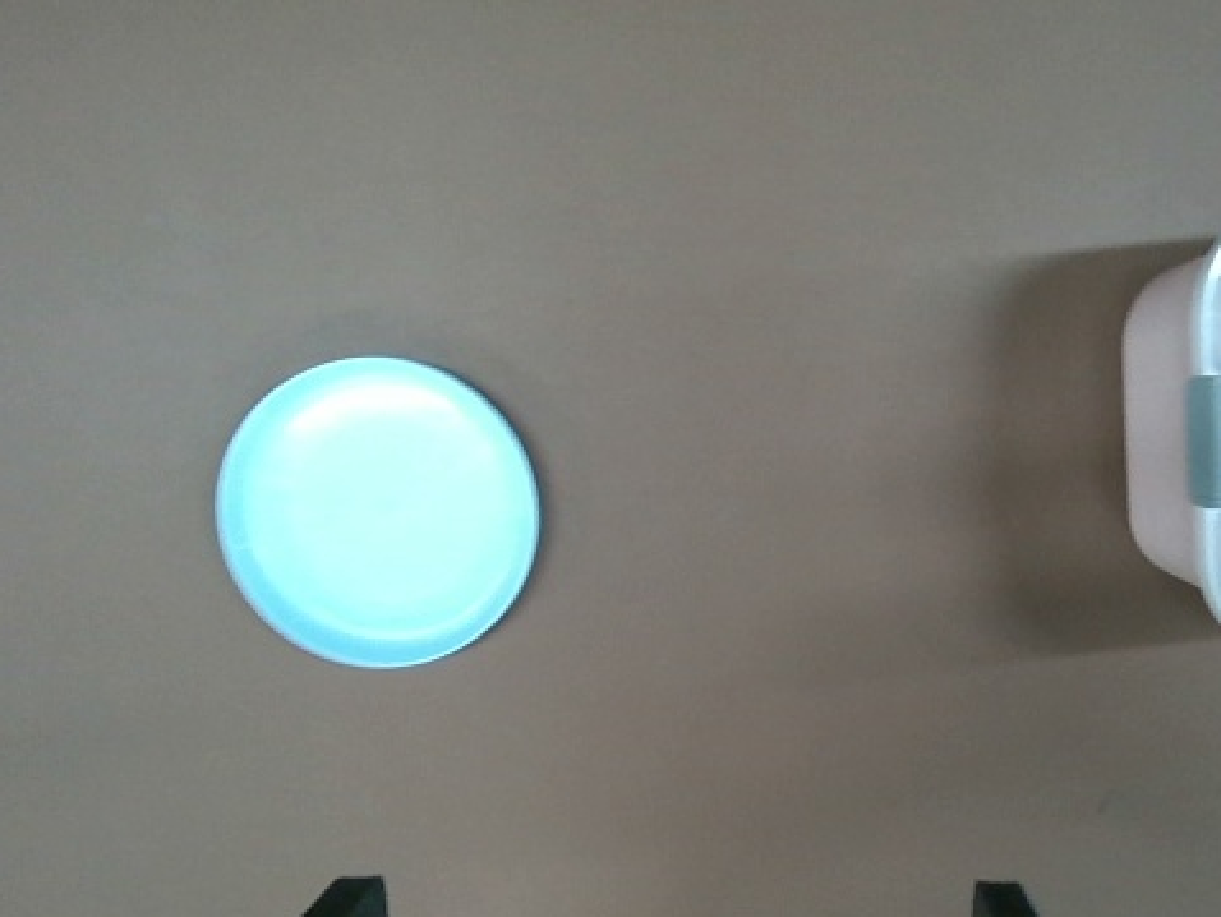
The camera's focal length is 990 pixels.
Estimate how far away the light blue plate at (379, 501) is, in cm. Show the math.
Real span ≈ 18.6 cm
Edge pixels: (218, 513), (537, 513)
Span in pixels = 537 − 218 = 319 px
Distance = focal length × real span ÷ span in pixels = 990 × 18.6 ÷ 319 = 57.7 cm
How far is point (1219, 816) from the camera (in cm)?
68.3
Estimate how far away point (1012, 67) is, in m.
0.59
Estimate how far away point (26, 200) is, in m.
0.56
